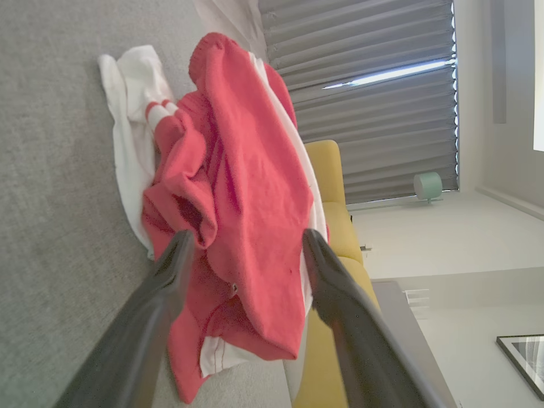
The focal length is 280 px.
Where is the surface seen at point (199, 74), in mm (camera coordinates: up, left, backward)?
(75, 42, -160)

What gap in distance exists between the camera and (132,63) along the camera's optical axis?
5.71 inches

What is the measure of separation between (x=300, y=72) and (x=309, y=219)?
3.59m

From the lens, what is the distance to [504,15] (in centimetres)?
273.2

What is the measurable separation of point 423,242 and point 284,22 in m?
2.79

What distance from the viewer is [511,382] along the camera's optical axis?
135.5 centimetres

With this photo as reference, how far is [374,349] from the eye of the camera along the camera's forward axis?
0.210ft

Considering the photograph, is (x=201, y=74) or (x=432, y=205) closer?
(x=201, y=74)

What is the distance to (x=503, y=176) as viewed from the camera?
309.8 centimetres

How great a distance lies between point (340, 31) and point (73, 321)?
12.432 feet

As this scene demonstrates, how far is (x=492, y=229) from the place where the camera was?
2414 mm

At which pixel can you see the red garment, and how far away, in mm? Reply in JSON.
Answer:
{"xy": [246, 186], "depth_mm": 141}

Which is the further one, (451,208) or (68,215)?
(451,208)

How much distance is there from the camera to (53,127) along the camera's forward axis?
12.5cm

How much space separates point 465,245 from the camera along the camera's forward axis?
2218 mm

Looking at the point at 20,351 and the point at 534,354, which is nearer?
the point at 20,351

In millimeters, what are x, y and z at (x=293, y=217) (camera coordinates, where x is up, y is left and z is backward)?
(-8, -13, -172)

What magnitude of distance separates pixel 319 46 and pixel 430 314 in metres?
2.96
